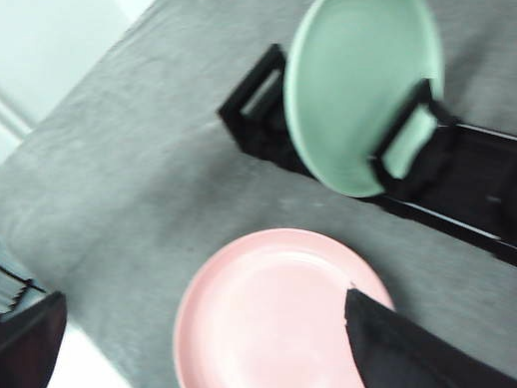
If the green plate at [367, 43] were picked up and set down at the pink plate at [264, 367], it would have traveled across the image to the left.
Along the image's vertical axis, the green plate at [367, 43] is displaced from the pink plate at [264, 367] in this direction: up.
